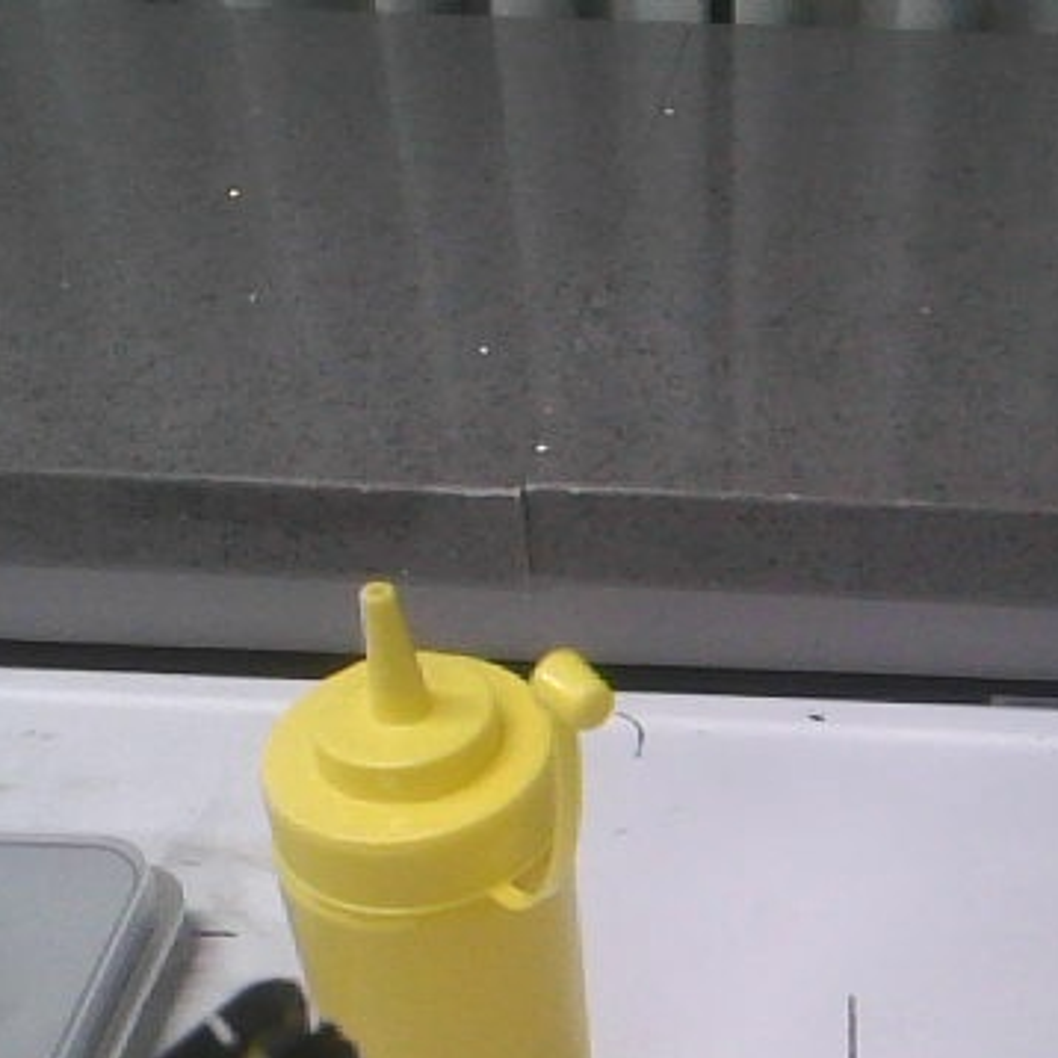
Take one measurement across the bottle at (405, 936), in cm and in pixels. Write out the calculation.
Real size ≈ 6.1 cm
Edge pixels: (297, 933), (578, 941)
Size in pixels = √((578 - 297)² + (941 - 933)²) = 281 px
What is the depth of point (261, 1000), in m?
0.110
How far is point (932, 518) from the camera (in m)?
0.507
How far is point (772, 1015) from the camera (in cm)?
44.8
